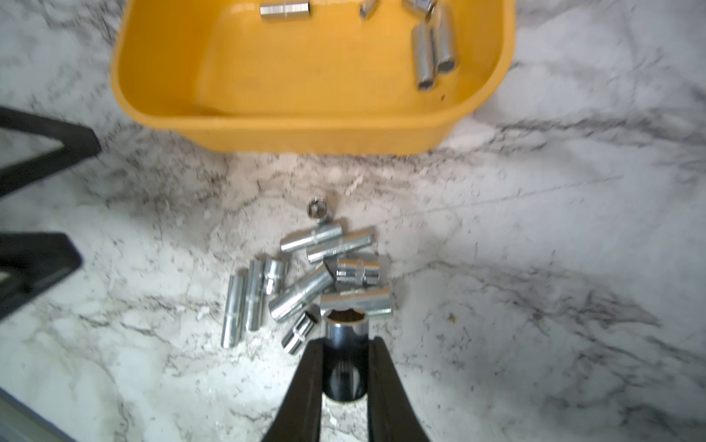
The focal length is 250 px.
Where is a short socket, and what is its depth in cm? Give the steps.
Pixel: (356, 272)
Edges: (336, 271), (379, 272)
Span in the image = √((379 - 336)² + (272 - 271)²) = 43 px
Real span ≈ 3.0 cm
Distance from the camera = focal length · real span / span in the image = 250 · 3.0 / 43 = 17.4 cm
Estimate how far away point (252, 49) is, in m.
0.23
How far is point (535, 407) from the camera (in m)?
0.15
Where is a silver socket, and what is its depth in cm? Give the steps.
Pixel: (359, 238)
Edges: (307, 256), (373, 235)
Span in the image = √((373 - 307)² + (256 - 235)²) = 69 px
Real span ≈ 5.0 cm
Distance from the camera = focal length · real span / span in the image = 250 · 5.0 / 69 = 18.1 cm
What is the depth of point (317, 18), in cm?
22.3
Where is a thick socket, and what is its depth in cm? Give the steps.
Pixel: (298, 295)
Edges: (271, 315), (330, 272)
Span in the image = √((330 - 271)² + (315 - 272)²) = 73 px
Real span ≈ 5.0 cm
Distance from the camera = focal length · real span / span in the image = 250 · 5.0 / 73 = 17.1 cm
